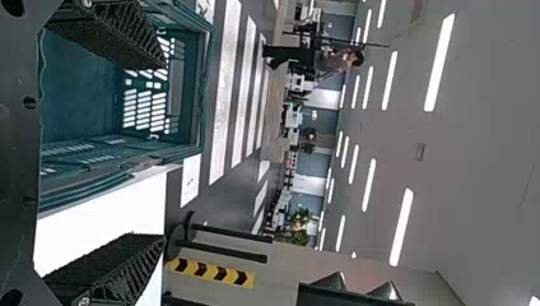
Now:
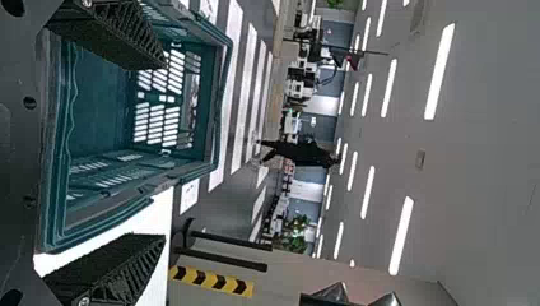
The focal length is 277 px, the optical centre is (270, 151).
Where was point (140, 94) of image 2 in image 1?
[128, 81]
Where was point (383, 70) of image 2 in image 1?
[384, 63]
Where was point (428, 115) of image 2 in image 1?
[428, 107]
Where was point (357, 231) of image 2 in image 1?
[358, 224]
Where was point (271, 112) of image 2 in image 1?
[272, 106]
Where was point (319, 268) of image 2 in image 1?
[319, 259]
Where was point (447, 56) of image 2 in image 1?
[447, 47]
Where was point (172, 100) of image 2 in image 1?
[158, 86]
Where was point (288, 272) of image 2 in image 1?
[288, 263]
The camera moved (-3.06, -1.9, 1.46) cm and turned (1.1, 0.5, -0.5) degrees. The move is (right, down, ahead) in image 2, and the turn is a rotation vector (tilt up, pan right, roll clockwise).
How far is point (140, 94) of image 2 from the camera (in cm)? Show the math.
In image 1: (128, 81)
Lens distortion: small
With the camera's turn undone = (128, 81) rotated by (-1.1, -0.5, 0.5) degrees = (126, 85)
Shift in x = 126 - 140 = -14 px
Pixels from centre = 126 - 270 = -144 px
Depth = (focal length * move right - pixels from centre * move ahead) / shift = (277 * (-3.06) - (-144) * 1.46) / (-14) = (-847.62 - (-210.24)) / (-14) = -637.38 / (-14) = 45.5 cm
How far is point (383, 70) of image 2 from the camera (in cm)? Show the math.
In image 1: (384, 63)
Lens distortion: small
With the camera's turn undone = (384, 63) rotated by (-1.1, -0.5, 0.5) degrees = (381, 70)
Shift in x = 381 - 383 = -2 px, too small to triangulate
Depth by eye ~ 691.6 cm
